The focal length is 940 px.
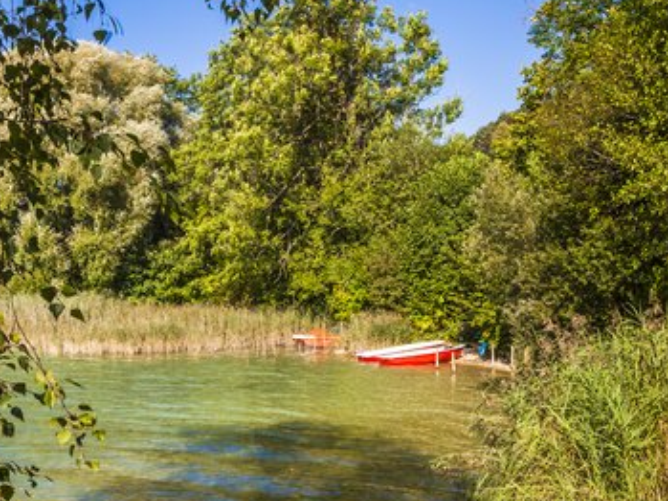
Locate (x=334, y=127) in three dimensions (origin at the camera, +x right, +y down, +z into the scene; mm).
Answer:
(-54, -5351, 41341)

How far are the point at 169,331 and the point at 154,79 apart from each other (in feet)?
64.2

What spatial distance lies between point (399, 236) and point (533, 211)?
1145cm

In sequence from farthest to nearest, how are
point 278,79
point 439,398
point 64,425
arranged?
1. point 278,79
2. point 439,398
3. point 64,425

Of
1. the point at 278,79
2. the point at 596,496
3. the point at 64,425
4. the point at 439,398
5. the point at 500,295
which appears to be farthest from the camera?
the point at 278,79

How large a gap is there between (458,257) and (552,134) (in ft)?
40.1

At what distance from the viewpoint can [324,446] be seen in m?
14.8

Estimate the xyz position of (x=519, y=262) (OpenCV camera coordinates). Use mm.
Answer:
(4368, 313, 22751)

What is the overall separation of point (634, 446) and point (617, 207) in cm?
1090

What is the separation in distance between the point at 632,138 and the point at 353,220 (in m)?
22.4

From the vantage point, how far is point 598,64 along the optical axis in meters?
18.7

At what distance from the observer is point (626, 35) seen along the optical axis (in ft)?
58.2

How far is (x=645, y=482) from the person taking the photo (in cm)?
810

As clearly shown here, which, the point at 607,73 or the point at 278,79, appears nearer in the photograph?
the point at 607,73

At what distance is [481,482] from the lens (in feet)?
33.2

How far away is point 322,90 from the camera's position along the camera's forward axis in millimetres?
40829

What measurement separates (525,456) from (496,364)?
55.9ft

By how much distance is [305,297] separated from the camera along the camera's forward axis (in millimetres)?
37854

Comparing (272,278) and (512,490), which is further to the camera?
(272,278)

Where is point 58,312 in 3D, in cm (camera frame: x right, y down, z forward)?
(-90, 20, 301)

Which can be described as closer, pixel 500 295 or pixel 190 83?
pixel 500 295

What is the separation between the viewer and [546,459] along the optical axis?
31.4 feet

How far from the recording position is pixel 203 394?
20645 mm
